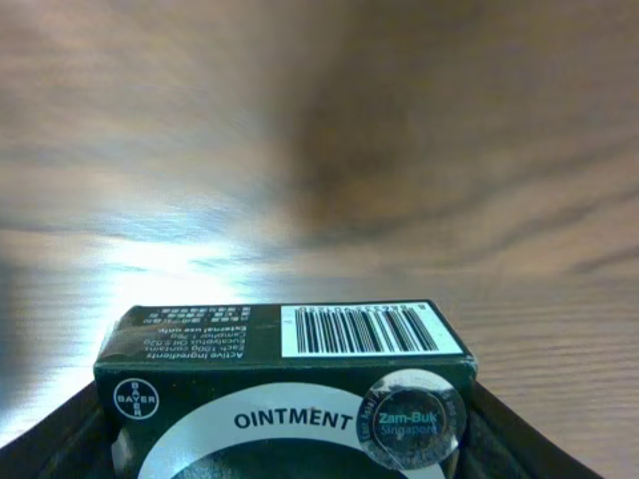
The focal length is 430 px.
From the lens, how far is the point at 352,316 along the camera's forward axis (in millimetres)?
85

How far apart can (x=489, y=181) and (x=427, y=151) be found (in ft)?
0.089

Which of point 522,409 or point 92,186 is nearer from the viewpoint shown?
point 92,186

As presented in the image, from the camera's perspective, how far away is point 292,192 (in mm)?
171

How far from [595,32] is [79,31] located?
0.613 feet

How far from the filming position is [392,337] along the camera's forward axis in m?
0.078

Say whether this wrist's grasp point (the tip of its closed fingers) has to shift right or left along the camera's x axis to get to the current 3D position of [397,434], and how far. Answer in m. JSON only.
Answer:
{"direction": "right", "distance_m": 0.020}

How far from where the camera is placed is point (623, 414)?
0.203 metres

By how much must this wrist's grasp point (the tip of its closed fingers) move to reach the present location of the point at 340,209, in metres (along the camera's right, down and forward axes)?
(0.015, -0.046, 0.079)

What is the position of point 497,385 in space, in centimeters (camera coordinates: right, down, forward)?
(7.8, 6.5, 19.7)

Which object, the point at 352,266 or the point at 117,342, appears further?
the point at 352,266

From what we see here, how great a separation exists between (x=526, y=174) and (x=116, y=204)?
163 millimetres

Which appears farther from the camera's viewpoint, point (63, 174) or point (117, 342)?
point (63, 174)

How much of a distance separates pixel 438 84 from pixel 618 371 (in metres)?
0.148

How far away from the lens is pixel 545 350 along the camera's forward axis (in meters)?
0.193

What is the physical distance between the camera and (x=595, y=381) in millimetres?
198

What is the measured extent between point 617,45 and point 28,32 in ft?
0.704

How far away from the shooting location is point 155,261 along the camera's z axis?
6.98 inches

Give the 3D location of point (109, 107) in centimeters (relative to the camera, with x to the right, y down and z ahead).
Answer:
(-8.1, -5.1, 16.0)

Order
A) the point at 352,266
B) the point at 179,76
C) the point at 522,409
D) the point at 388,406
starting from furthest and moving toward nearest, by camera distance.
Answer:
the point at 522,409
the point at 352,266
the point at 179,76
the point at 388,406

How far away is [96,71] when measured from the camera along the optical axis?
15.6 centimetres

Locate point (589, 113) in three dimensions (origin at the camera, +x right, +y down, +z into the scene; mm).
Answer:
(100, -47, 167)

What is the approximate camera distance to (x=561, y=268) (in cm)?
18.3

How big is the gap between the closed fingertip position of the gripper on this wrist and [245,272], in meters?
0.091

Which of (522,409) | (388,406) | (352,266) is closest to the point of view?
(388,406)

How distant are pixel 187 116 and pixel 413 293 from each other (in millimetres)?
116

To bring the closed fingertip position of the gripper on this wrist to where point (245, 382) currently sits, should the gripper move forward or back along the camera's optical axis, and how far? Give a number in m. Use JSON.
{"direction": "back", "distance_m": 0.025}
